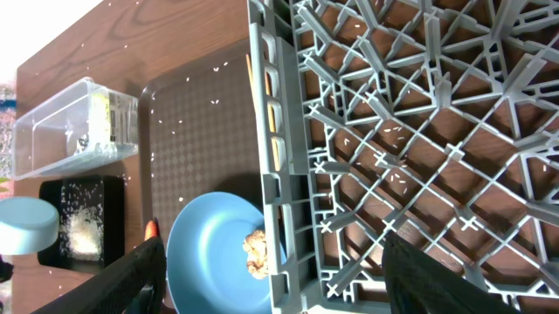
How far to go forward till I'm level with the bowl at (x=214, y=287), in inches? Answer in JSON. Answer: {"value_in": 8.8}
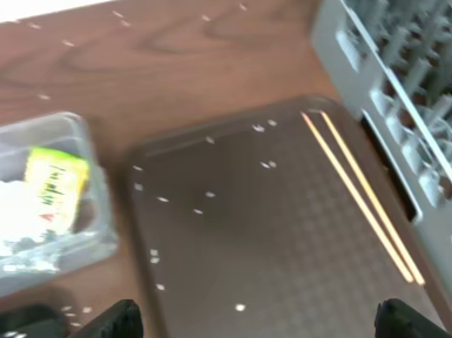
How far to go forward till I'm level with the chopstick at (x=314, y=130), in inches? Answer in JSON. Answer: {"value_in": 15.6}
